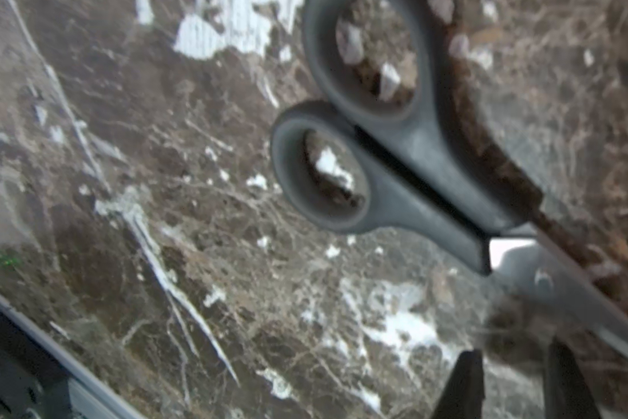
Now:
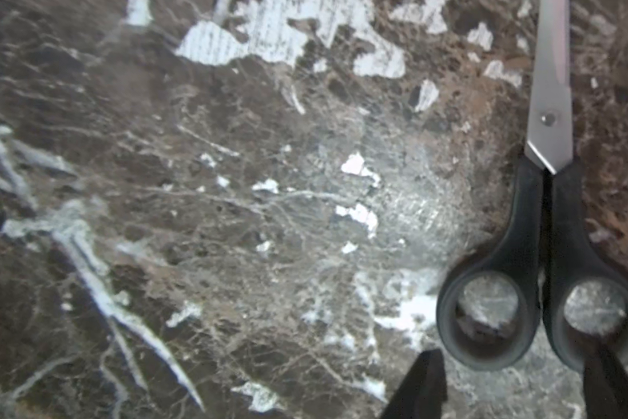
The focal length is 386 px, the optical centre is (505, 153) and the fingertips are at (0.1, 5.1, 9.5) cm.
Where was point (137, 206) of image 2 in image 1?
[169, 195]
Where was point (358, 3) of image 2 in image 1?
out of view
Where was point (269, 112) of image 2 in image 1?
[250, 106]
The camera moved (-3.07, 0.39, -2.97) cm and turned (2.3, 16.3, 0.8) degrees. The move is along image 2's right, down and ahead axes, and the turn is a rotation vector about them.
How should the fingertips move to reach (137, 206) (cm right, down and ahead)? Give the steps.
In image 1: (169, 195)
Lens distortion: small
Corrected for the turn = (169, 195) rotated by (-2.3, -16.3, -0.8) degrees = (-100, 238)
Shift in x = -100 - 137 = -237 px
Pixels from centre = -100 - 505 = -605 px
Depth = (focal length * move right - pixels from centre * move ahead) / shift = (386 * (-3.07) - (-605) * (-2.97)) / (-237) = (-1185.02 - 1796.85) / (-237) = -2981.87 / (-237) = 12.6 cm
Right of the camera ≈ -12.1 cm
Down from the camera ≈ 1.6 cm
From the fingertips = (right, down, depth) - fingertips = (-12.1, 1.6, 12.6) - (0.1, 5.1, 9.5) = (-12.2, -3.5, 3.1) cm
If I closed now, would that point be between the fingertips? no
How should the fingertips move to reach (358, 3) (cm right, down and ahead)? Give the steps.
In image 1: out of view, so can't triangulate
Depth by eye ≈ 10.7 cm
Right of the camera ≈ -4.1 cm
Down from the camera ≈ -3.9 cm
From the fingertips = (right, down, depth) - fingertips = (-4.1, -3.9, 10.7) - (0.1, 5.1, 9.5) = (-4.2, -9.0, 1.2) cm
If I closed now, would that point be between the fingertips? no
